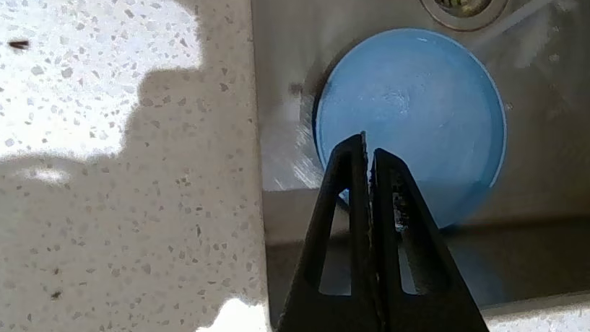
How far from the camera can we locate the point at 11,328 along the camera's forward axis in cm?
21.2

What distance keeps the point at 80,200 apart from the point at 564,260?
344 millimetres

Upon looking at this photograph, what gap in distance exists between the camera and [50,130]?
0.218 metres

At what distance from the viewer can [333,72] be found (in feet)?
1.505

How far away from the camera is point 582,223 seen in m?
0.489

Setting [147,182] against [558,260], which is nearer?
[147,182]

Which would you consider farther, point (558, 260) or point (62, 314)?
point (558, 260)

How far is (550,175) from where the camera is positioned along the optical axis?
0.506m

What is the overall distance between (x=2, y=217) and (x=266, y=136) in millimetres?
272

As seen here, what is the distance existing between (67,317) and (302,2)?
14.14 inches

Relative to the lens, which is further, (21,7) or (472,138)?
(472,138)

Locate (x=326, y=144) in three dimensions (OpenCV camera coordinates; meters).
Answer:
(0.031, -0.020, 0.454)

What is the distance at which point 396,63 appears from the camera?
0.464 metres

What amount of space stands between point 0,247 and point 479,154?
1.361ft

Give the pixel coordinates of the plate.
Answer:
(410, 120)

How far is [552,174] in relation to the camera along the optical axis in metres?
0.507

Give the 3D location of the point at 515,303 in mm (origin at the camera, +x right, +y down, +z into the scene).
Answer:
(132, 82, 272)

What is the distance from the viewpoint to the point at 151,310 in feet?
0.734
